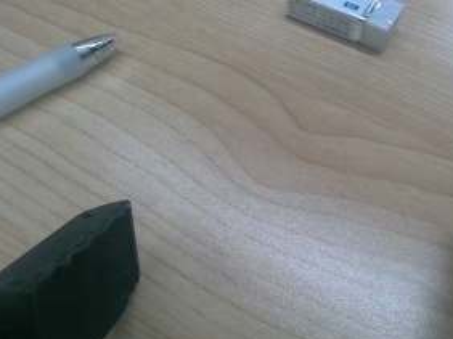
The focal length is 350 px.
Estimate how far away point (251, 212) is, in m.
0.11
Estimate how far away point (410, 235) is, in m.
0.10
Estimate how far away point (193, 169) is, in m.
0.11
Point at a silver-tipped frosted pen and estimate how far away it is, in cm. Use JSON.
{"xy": [12, 79], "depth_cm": 11.8}
